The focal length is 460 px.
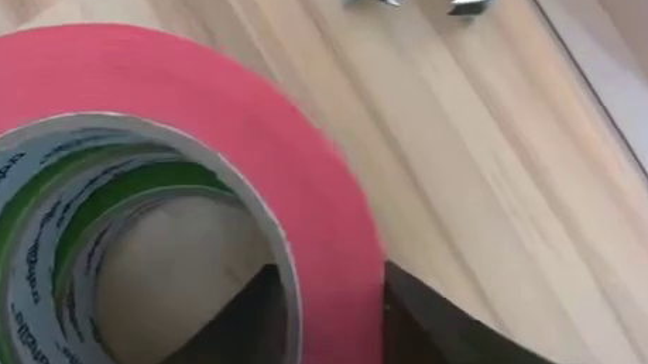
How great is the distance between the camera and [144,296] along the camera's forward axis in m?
0.161

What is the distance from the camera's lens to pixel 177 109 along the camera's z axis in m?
0.093

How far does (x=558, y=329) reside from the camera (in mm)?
180

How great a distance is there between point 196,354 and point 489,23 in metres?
0.164

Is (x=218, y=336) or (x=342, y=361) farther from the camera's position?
(x=342, y=361)

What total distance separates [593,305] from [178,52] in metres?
0.177

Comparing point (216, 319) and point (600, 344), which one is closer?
point (216, 319)

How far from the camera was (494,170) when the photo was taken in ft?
0.593

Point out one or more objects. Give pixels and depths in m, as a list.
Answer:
- pink-red roll [105,216]: 0.144 m

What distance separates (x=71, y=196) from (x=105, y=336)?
64 mm

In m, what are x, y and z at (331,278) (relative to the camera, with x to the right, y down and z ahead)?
(0.001, 0.021, 0.096)

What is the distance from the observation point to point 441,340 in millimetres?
68

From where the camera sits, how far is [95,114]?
0.299ft

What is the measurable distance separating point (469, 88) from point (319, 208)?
0.107 metres

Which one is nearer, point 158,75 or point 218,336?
point 218,336

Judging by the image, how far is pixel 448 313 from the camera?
7.8 cm

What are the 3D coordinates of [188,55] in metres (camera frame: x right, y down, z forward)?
(-0.028, -0.026, 0.093)

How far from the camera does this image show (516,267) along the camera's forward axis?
0.180 metres
